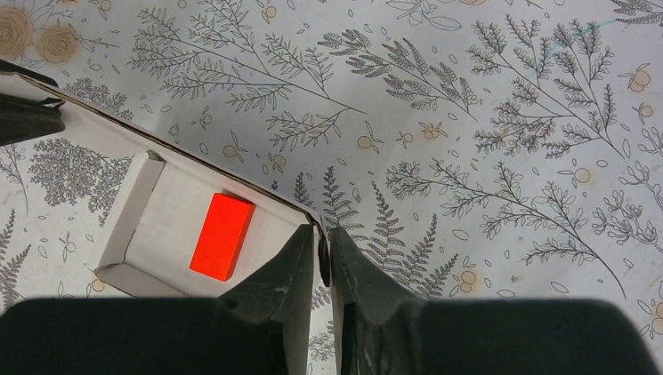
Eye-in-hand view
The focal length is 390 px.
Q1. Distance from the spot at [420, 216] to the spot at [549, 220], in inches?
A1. 3.1 inches

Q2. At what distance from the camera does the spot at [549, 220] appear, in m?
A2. 0.238 meters

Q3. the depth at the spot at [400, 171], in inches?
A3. 9.6 inches

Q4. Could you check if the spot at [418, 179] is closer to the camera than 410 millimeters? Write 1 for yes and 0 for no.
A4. 1

